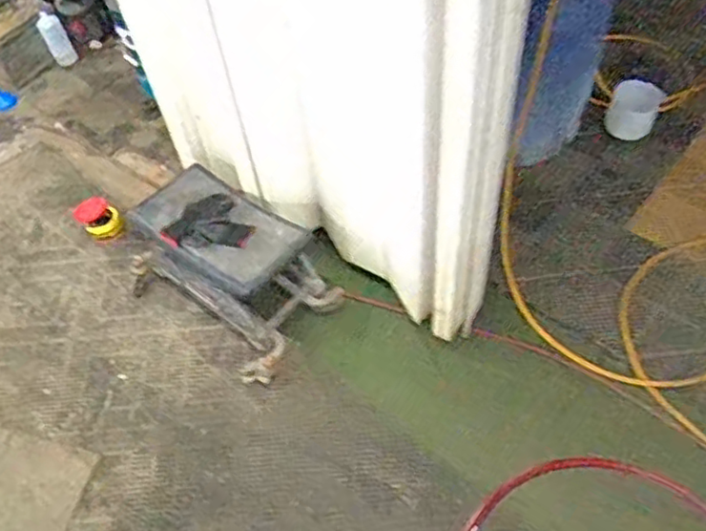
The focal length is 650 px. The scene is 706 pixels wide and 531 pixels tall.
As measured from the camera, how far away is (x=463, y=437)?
5.421 ft

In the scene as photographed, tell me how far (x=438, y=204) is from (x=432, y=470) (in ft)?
2.111

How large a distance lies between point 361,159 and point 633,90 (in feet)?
3.693

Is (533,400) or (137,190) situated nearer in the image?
(533,400)

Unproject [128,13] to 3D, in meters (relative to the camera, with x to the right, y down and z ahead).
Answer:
(-0.567, -0.634, 1.630)

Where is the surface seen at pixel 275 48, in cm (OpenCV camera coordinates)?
(-17.6, -49.1, 146.2)

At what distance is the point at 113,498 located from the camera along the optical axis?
5.321 ft

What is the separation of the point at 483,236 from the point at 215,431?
854 mm

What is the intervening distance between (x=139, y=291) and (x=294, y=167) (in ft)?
2.023

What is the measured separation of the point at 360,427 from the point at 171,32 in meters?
1.085

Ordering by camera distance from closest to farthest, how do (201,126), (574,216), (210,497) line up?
(210,497) < (201,126) < (574,216)

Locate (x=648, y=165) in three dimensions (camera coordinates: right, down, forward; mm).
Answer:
(952, -321, 2082)

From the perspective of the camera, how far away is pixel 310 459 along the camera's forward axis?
63.76 inches

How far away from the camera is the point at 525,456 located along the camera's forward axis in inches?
66.26

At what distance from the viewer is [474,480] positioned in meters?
1.526

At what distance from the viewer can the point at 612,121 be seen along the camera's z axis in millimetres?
2245

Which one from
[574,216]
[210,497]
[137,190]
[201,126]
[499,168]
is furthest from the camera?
[137,190]

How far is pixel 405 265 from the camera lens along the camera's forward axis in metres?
1.846

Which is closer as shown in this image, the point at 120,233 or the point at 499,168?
the point at 499,168

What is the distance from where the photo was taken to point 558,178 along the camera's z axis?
2072mm

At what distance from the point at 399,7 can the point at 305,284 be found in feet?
2.923

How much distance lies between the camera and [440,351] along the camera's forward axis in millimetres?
1915

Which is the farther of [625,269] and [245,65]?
[625,269]
